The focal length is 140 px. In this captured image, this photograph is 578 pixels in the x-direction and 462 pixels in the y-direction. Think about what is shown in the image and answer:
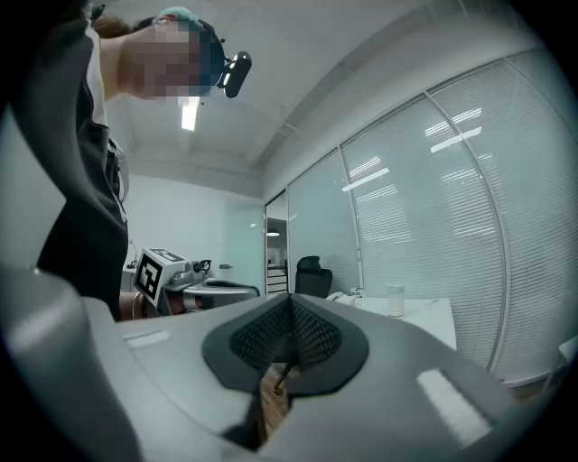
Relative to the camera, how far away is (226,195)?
2.553 metres

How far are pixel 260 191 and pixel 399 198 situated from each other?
105.57 inches

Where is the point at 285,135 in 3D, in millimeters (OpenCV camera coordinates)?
(-119, -1845, 2392)

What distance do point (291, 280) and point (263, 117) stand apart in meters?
2.721

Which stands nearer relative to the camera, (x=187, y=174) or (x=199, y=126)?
(x=199, y=126)

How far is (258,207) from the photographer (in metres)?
2.894

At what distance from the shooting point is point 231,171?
2702 millimetres

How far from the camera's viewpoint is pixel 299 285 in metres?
1.401

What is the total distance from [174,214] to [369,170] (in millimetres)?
2903

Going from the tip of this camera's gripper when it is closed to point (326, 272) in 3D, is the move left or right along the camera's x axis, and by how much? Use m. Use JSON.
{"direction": "right", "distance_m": 0.318}

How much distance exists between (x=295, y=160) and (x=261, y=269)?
2123 mm

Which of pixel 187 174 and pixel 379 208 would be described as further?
pixel 187 174

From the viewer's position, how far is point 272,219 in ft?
9.734

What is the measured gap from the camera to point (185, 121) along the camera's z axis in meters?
1.207

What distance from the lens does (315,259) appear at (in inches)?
50.19

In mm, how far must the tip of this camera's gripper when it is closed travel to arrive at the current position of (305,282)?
1339

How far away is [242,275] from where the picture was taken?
2.421 metres

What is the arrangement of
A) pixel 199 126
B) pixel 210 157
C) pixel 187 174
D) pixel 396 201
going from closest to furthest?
pixel 396 201, pixel 199 126, pixel 187 174, pixel 210 157

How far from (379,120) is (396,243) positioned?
1.191 meters

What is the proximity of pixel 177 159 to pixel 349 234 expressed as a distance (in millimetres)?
3282

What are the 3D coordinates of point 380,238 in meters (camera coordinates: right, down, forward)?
(0.729, 0.076, 1.014)

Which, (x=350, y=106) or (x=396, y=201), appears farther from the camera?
(x=350, y=106)

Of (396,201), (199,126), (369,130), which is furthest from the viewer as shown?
(199,126)

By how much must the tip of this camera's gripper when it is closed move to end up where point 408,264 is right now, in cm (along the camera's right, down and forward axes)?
(86.0, 20.6, 70.3)

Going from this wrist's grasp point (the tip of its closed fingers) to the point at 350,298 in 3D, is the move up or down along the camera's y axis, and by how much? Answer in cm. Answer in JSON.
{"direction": "down", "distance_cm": 42.3}

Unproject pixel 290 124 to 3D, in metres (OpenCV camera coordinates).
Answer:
(-0.025, -1.682, 1.894)

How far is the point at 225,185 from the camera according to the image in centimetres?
257.5
